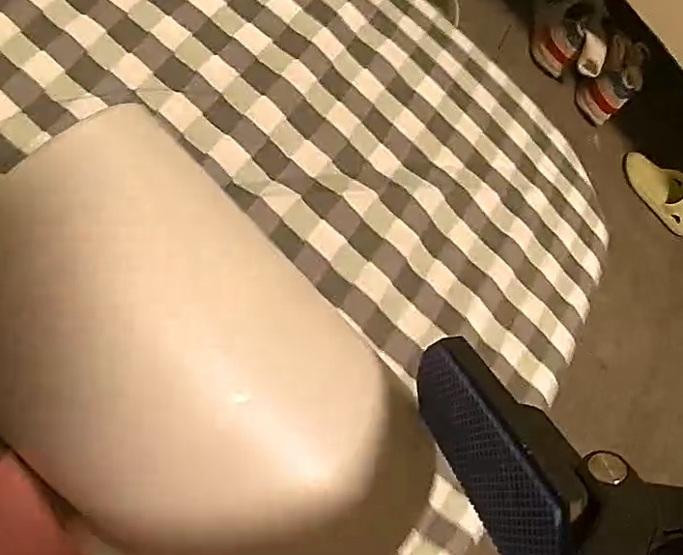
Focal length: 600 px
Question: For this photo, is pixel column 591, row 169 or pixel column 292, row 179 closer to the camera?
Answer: pixel column 292, row 179

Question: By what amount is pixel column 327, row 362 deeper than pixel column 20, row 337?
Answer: ~2.2 centimetres

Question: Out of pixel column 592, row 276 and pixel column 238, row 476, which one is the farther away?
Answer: pixel column 592, row 276

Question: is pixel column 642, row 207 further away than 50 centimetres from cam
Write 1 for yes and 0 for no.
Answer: 1

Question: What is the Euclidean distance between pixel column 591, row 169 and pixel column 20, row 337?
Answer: ~112.4 centimetres

